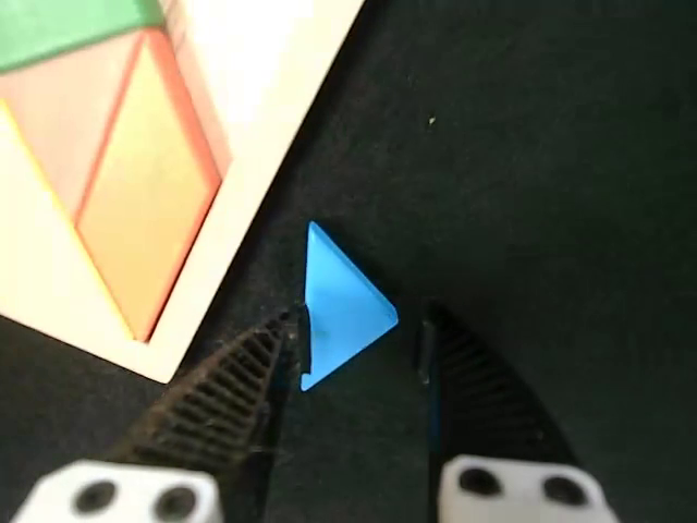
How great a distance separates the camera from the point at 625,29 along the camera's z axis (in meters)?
0.110

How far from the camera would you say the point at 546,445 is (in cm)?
8.4

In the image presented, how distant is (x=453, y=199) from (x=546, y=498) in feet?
0.236

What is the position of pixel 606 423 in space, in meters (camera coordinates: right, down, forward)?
(0.082, 0.053, 0.155)

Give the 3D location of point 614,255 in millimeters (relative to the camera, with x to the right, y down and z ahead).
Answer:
(72, 0, 132)

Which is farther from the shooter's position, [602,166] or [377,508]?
[377,508]

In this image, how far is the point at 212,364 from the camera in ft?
0.339

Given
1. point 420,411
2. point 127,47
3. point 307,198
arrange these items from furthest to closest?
point 420,411 → point 307,198 → point 127,47

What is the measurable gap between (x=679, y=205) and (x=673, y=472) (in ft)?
0.315

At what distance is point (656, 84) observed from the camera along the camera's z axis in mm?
115

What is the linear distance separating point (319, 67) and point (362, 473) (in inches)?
4.92

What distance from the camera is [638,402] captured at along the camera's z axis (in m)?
0.152

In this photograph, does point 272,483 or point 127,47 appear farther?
point 272,483

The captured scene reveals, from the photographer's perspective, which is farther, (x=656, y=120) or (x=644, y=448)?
(x=644, y=448)

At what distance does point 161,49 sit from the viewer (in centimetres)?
10.5

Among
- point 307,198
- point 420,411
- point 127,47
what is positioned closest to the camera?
point 127,47

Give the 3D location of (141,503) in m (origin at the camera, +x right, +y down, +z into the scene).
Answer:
(-0.029, 0.036, 0.071)

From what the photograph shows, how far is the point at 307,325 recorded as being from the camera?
0.410 feet

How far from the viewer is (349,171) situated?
0.399 feet

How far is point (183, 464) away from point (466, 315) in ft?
0.280

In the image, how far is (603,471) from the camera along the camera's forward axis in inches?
6.41

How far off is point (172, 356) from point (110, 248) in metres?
0.034

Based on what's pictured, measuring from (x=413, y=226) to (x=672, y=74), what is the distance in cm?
6.8
